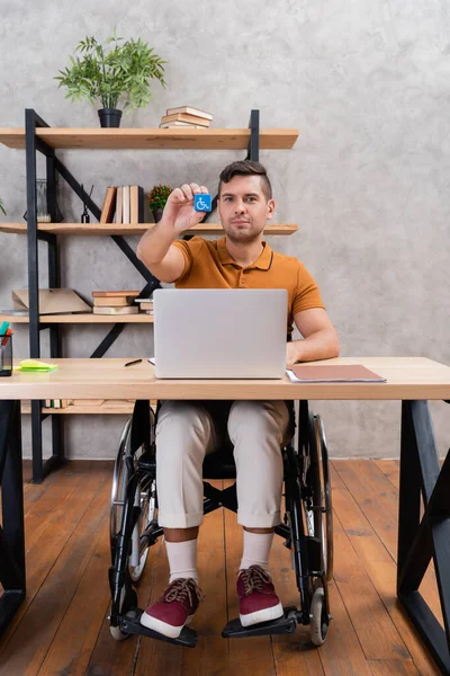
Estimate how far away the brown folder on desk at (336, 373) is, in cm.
147.3
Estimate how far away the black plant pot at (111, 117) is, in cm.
312.3
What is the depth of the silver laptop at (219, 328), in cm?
137.1
